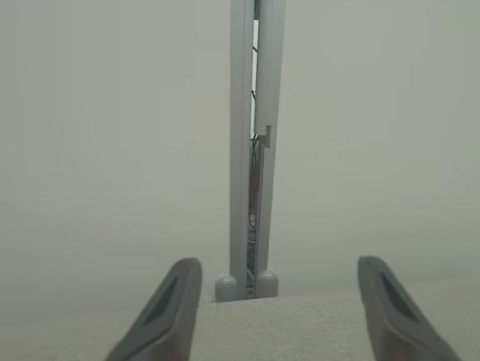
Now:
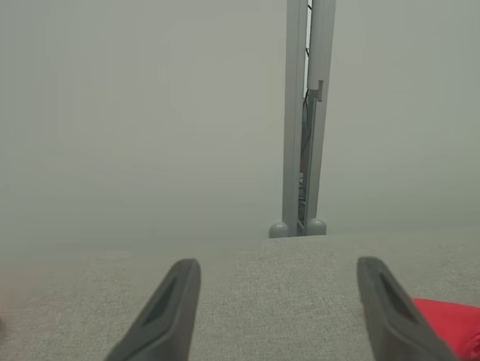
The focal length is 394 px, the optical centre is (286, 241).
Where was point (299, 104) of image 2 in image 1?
[246, 146]
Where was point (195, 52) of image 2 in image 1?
[127, 90]
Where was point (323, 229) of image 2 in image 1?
[274, 283]
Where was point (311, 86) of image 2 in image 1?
[258, 131]
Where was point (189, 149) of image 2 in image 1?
[120, 196]
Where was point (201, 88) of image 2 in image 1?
[134, 129]
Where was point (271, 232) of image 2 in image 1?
[218, 288]
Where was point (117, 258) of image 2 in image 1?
[12, 339]
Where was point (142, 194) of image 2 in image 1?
[65, 247]
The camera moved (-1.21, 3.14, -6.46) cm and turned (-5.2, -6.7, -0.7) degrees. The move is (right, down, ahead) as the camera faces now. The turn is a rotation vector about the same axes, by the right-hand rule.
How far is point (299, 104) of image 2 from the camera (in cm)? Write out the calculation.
Match in image 1: (246, 146)
Lens distortion: small
With the camera's turn undone = (246, 146) rotated by (5.2, 6.7, 0.7) degrees = (293, 108)
Shift in x = 293 - 299 = -6 px, too small to triangulate
Depth: about 66.3 cm
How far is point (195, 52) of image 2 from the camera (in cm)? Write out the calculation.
Match in image 1: (127, 90)
Lens distortion: small
With the camera's turn undone = (127, 90) rotated by (5.2, 6.7, 0.7) degrees = (175, 53)
Shift in x = 175 - 195 = -20 px
Pixels from centre = 175 - 286 = -111 px
Depth = (focal length * move right - pixels from centre * move ahead) / shift = (394 * (-1.21) - (-111) * (-6.46)) / (-20) = (-476.74 - 717.06) / (-20) = -1193.8 / (-20) = 59.7 cm
